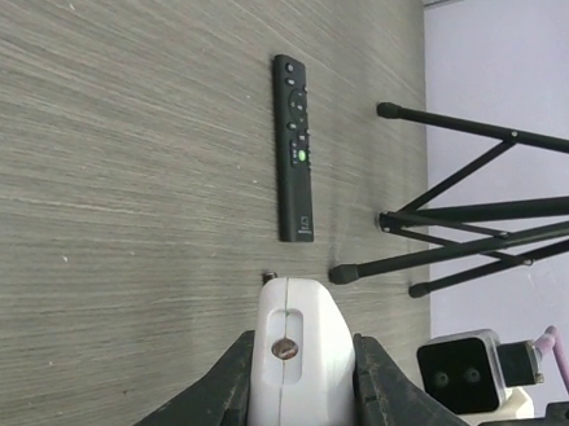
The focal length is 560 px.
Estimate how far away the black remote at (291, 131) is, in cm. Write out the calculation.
Physical size ≈ 15.1 cm
Endpoints: (289, 57), (296, 240)
Apparent size = √((296 − 289)² + (240 − 57)²) = 183 px
Depth = focal length × physical size ÷ apparent size = 560 × 15.1 ÷ 183 = 46.2 cm
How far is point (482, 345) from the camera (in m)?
0.29
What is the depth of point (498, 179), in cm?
77.1
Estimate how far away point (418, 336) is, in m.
0.74
